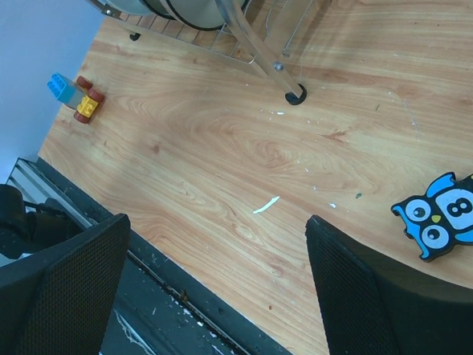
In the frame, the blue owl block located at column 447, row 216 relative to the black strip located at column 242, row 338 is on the right.
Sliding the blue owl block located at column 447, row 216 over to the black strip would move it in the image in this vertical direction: down.
